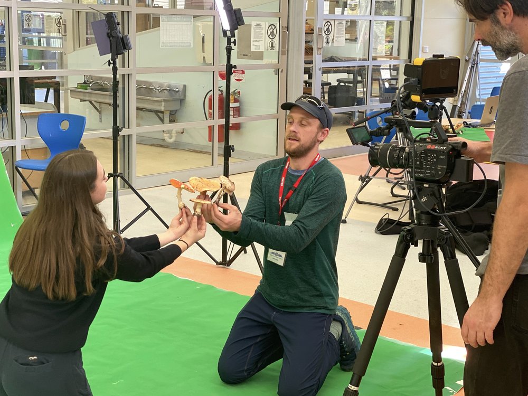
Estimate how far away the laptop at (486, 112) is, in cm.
595.7
